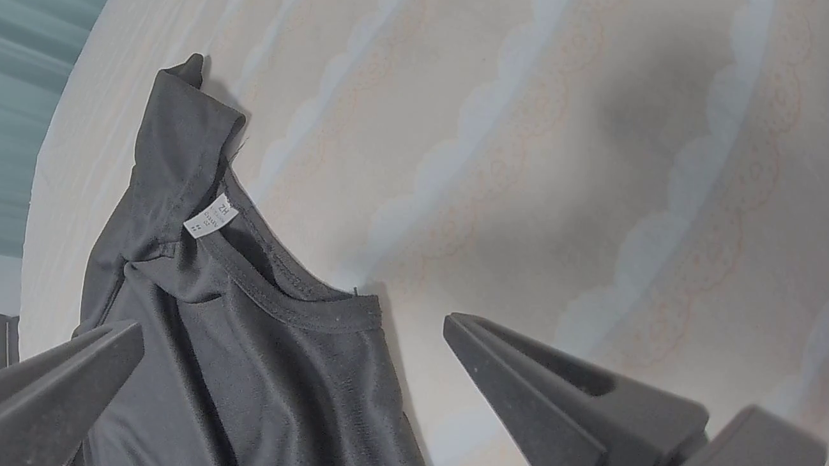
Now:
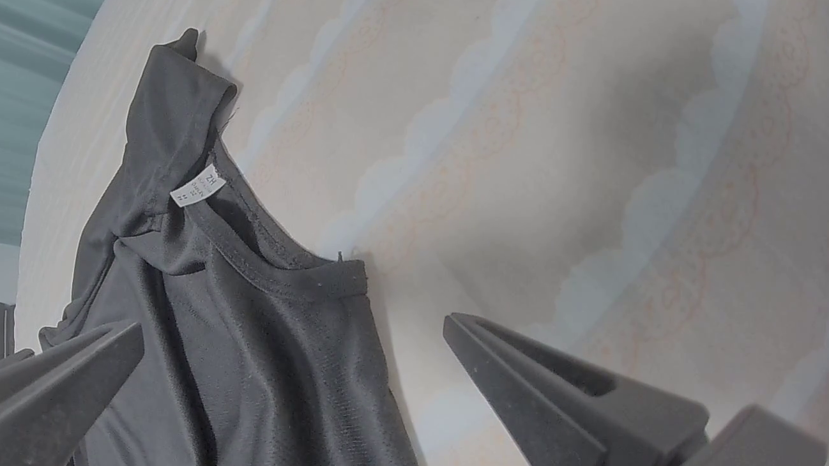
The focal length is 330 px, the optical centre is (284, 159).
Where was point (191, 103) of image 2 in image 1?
[201, 133]
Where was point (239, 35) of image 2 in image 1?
[245, 62]
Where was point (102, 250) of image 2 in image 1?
[112, 272]
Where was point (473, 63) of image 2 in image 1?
[480, 106]
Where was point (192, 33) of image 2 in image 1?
[197, 59]
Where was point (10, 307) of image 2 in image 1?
[13, 319]
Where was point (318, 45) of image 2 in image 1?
[326, 78]
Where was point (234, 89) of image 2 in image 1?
[243, 119]
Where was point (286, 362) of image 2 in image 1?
[305, 388]
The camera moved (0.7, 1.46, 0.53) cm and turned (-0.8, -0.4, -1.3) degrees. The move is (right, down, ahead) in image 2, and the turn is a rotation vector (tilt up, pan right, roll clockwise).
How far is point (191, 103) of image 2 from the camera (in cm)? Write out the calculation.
Same point in image 1: (201, 133)
Lens distortion: small
With the camera's turn undone = (201, 133) rotated by (0.8, 0.4, 1.3) degrees = (204, 127)
Parallax in y = 127 - 103 = 24 px
Pixels from centre = 127 - 159 = -32 px
Depth = (focal length · move down - pixels from centre · move ahead) / parallax = (330 · 1.46 - (-32) · 0.53) / 24 = (481.8 - (-16.96)) / 24 = 498.76 / 24 = 20.8 cm
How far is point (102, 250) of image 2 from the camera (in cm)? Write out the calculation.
Same point in image 1: (112, 272)
Lens distortion: too large to triangulate
Estimated depth ≈ 28.5 cm
